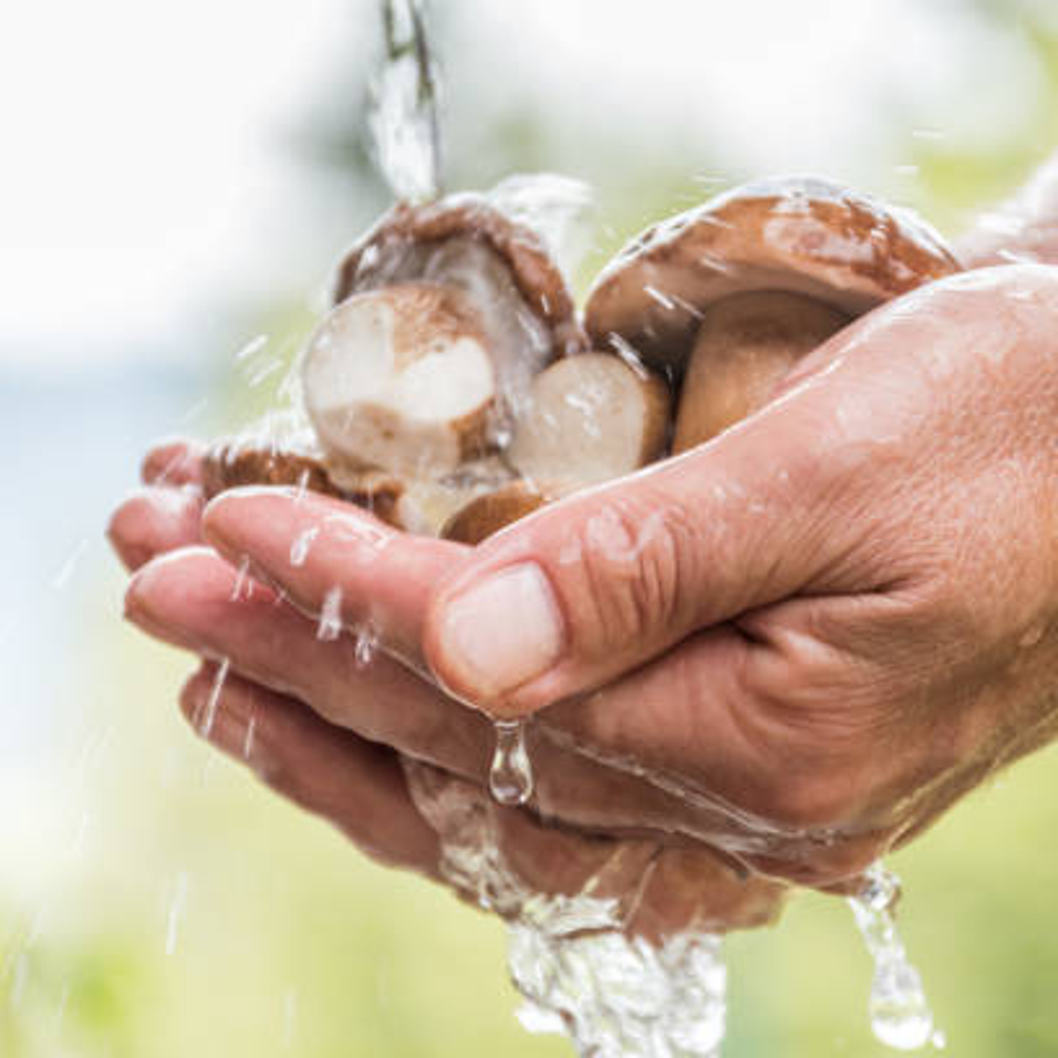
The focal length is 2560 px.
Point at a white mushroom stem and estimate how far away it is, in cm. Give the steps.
Pixel: (403, 382)
Opposite edges: (309, 348), (496, 416)
Span in the image = √((496 - 309)² + (416 - 348)²) = 199 px
Real span ≈ 3.3 cm
Distance from the camera = focal length × real span / span in the image = 2560 × 3.3 / 199 = 42.5 cm
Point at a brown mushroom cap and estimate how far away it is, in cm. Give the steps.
Pixel: (761, 260)
Opposite edges: (589, 299), (929, 226)
Span in the image = √((929 - 589)² + (299 - 226)²) = 348 px
Real span ≈ 5.6 cm
Distance from the camera = focal length × real span / span in the image = 2560 × 5.6 / 348 = 41.2 cm
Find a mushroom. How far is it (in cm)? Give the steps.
Pixel: (423, 364)
Opposite edges: (328, 493), (525, 224)
Span in the image = √((525 - 328)² + (493 - 224)²) = 333 px
Real span ≈ 5.7 cm
Distance from the camera = focal length × real span / span in the image = 2560 × 5.7 / 333 = 43.8 cm
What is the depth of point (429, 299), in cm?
43.3
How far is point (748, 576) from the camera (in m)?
0.387
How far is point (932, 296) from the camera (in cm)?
40.3
